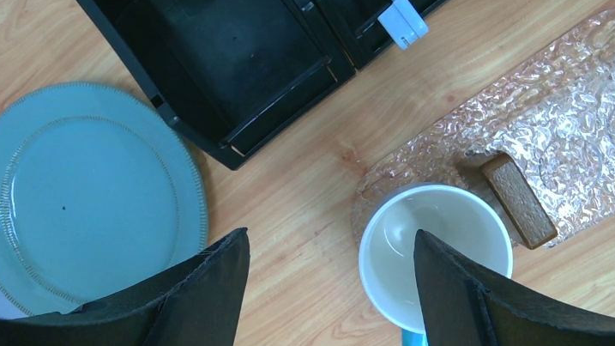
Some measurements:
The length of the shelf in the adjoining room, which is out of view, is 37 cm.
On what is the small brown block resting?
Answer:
On the bubble wrap
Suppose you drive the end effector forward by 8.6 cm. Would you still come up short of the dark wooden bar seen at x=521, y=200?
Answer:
no
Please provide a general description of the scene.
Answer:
Several objects are arranged on a wooden surface, viewed from above. A round blue plate lies at the left, a black compartmented container is at the top, and a sheet of bubble wrap with a brown block on it is at the right. A round vessel with a white interior stands near the lower right, and two dark gripper fingers extend into view from the bottom edge.
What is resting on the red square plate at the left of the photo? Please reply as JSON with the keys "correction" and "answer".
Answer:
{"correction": "The plate is blue and round, not red and square.", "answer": "Nothing is resting on it."}
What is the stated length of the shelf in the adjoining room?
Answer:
37 cm
